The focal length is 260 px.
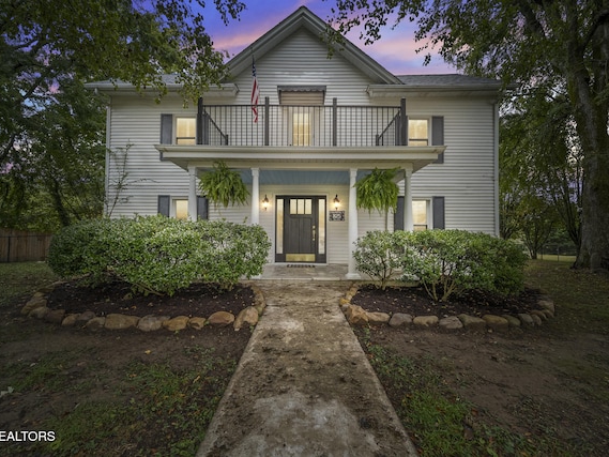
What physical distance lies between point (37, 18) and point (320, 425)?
21.3 ft

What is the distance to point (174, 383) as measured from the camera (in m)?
2.15

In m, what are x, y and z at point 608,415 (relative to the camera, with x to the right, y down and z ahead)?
(2.22, 1.37, 1.93)

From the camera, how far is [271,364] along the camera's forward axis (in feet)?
7.92

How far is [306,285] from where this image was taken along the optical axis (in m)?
5.46

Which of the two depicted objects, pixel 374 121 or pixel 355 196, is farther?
pixel 374 121

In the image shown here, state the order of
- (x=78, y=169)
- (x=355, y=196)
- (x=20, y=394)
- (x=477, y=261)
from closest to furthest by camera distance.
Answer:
(x=20, y=394) < (x=477, y=261) < (x=355, y=196) < (x=78, y=169)

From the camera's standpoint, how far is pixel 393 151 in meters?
5.88

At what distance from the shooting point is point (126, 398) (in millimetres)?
1978

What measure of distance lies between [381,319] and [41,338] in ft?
13.9

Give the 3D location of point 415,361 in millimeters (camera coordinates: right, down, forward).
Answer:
(1105, 1322, 2596)

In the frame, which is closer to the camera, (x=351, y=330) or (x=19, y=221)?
(x=351, y=330)

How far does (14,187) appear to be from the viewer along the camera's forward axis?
10056 millimetres

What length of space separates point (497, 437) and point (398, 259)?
9.02ft

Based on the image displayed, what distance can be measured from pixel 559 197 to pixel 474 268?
1294 centimetres

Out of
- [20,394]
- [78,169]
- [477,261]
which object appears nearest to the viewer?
[20,394]

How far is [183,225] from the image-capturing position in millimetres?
4231

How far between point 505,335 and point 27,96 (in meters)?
15.1

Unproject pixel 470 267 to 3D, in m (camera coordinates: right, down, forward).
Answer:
(2.46, 0.57, 3.89)

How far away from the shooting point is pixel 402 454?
4.80 feet

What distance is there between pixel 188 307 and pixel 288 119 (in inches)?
259

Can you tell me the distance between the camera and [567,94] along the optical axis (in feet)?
28.7
